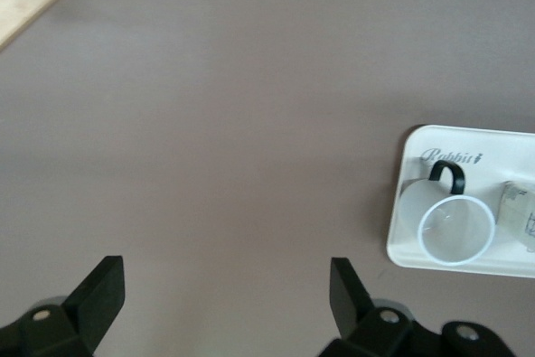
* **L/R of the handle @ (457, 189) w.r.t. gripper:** Right
